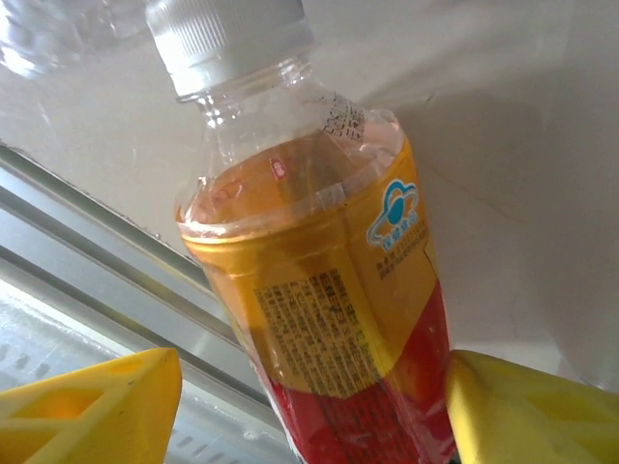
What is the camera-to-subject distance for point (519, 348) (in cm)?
15.4

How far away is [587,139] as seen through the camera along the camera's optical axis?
107mm

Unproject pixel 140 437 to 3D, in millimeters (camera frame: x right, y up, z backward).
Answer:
(-33, -41, -75)

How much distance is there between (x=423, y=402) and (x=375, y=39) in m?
0.095

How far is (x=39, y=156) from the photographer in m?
0.129

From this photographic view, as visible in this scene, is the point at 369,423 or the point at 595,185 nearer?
the point at 369,423

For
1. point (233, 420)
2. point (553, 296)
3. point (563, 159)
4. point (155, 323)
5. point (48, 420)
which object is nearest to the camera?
point (48, 420)

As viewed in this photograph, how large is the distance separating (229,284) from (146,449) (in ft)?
0.124

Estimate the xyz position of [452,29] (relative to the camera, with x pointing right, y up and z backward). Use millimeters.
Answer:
(37, 52, -96)

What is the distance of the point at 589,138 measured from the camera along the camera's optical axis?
0.107 meters

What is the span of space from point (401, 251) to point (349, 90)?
50mm

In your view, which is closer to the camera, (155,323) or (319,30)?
(319,30)

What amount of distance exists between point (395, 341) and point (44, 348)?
0.185 metres

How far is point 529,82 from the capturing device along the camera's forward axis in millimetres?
101

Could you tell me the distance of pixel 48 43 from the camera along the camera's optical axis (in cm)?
10.8

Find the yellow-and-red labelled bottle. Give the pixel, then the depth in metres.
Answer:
[319,318], 0.081 metres

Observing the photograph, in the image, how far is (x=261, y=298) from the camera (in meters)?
0.079

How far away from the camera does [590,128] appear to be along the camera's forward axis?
0.106 metres
